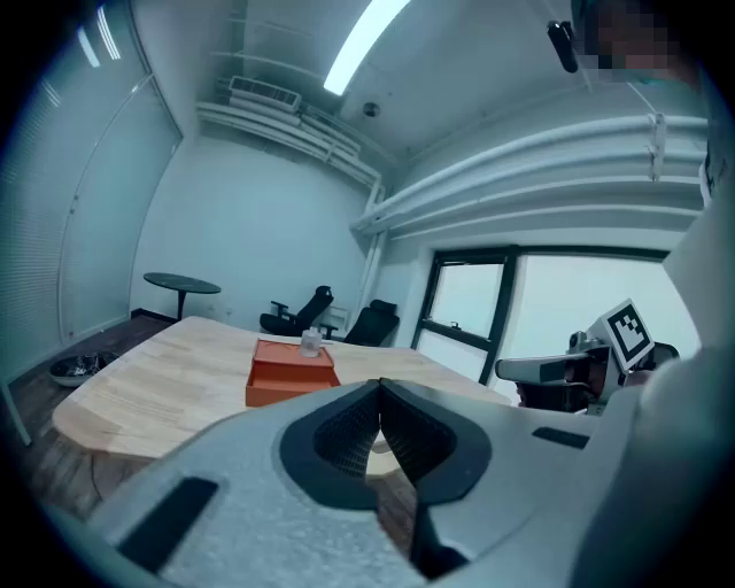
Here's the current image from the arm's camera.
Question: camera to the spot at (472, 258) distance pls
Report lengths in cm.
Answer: Around 162.1 cm

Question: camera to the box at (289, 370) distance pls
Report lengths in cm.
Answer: Around 44.7 cm

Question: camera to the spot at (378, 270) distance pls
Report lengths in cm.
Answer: Around 255.7 cm

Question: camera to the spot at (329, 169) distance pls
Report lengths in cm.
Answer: Around 225.2 cm

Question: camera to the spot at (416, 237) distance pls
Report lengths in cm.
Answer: Around 203.0 cm

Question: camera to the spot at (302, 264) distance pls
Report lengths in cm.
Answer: Around 225.3 cm

